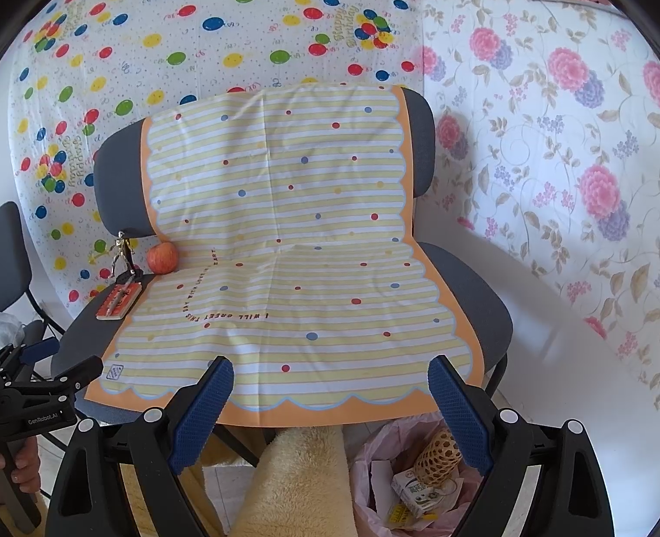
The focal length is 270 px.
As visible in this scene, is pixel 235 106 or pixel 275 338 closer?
pixel 275 338

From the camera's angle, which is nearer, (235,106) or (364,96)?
(235,106)

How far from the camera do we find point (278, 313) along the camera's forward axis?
381 millimetres

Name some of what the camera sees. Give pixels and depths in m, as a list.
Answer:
- pink-lined waste bin [364, 468]: 0.347 m

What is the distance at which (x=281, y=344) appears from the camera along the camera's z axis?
330 millimetres

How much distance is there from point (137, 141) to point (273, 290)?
469 millimetres

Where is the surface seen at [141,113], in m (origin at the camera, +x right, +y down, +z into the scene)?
(-0.480, -0.410, 0.472)

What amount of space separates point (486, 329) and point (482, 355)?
1.80 inches

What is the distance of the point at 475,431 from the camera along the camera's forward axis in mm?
62

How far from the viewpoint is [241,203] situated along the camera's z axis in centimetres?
50.1

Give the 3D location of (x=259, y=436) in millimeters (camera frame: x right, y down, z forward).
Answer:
(-112, 263, 353)

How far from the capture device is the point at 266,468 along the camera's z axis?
295 mm

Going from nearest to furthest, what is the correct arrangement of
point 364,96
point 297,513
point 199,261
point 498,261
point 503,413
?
point 503,413, point 297,513, point 364,96, point 199,261, point 498,261

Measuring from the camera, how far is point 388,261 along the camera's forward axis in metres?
0.505

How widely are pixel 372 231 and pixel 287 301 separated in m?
0.269

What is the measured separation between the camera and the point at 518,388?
61.0cm

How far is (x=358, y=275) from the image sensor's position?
0.473 meters

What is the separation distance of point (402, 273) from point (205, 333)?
342 millimetres
